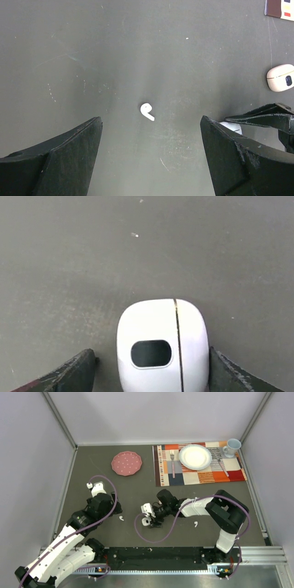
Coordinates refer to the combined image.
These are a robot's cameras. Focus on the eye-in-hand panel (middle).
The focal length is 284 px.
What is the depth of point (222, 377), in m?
0.120
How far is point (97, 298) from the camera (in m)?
0.157
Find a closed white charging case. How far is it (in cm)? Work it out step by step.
Position in the image: (161, 353)
Opposite edges: (117, 357), (208, 350)
Size in pixels = √((208 − 117)² + (357 − 350)²) = 91 px
Real size ≈ 4.3 cm
Distance = focal length × real size / size in pixels = 284 × 4.3 / 91 = 13.4 cm
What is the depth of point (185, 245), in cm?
16.2
